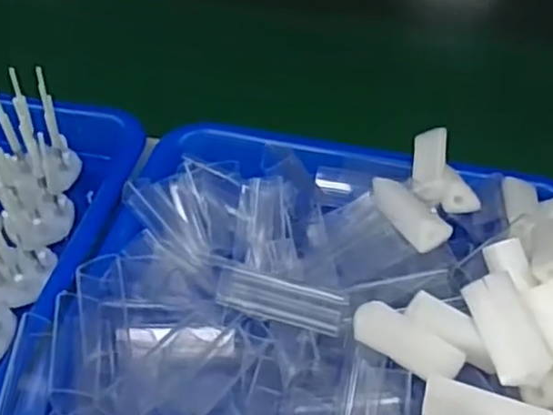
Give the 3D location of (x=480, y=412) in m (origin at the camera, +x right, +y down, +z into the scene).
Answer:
(0.077, 0.077, 0.265)

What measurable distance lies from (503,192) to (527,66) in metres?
1.559

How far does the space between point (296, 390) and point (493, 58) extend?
1723 millimetres

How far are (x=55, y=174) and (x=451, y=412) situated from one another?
0.871 feet

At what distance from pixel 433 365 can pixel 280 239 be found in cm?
11.2

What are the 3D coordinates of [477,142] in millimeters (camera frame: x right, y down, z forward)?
(499, -161, 1736)

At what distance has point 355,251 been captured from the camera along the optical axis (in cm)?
34.1

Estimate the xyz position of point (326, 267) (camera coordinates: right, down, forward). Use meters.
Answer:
(0.024, 0.029, 0.337)

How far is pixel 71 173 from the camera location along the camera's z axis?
421mm

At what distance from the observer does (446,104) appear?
1787 millimetres

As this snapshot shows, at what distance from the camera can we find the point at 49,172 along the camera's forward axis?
16.16 inches

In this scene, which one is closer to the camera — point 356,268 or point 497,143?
point 356,268

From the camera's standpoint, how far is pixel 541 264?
0.985ft

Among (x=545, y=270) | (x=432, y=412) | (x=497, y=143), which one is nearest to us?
(x=432, y=412)

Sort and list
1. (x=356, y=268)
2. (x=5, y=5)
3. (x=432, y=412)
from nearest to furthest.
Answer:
(x=432, y=412), (x=356, y=268), (x=5, y=5)

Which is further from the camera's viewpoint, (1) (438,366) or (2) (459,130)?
(2) (459,130)

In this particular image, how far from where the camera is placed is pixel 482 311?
28.7cm

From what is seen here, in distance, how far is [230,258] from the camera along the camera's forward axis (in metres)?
0.370

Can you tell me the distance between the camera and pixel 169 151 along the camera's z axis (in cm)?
40.6

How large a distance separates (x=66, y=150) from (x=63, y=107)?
26mm

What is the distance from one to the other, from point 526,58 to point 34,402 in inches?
70.10

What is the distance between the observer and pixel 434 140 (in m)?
0.381

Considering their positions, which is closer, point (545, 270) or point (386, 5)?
point (545, 270)
